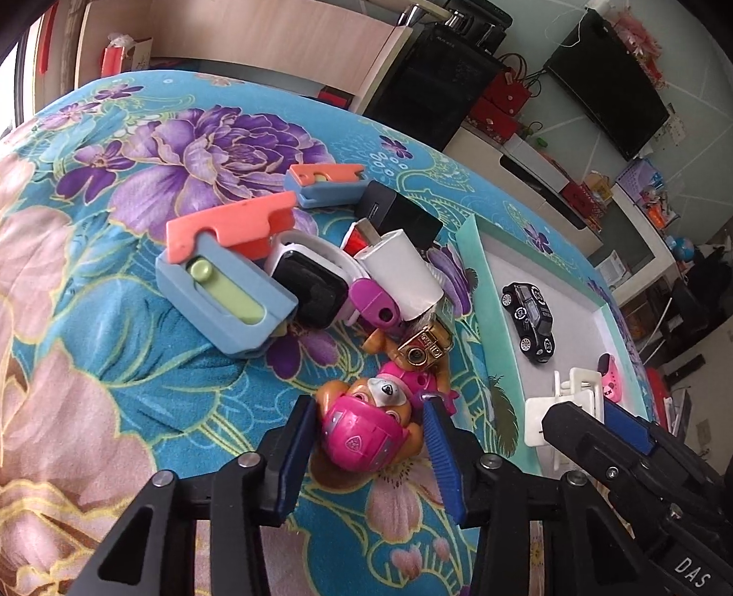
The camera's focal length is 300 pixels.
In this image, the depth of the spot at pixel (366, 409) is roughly 104mm.
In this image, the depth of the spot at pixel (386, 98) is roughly 1035mm.
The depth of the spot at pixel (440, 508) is 119mm.
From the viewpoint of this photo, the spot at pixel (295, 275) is 135mm away.
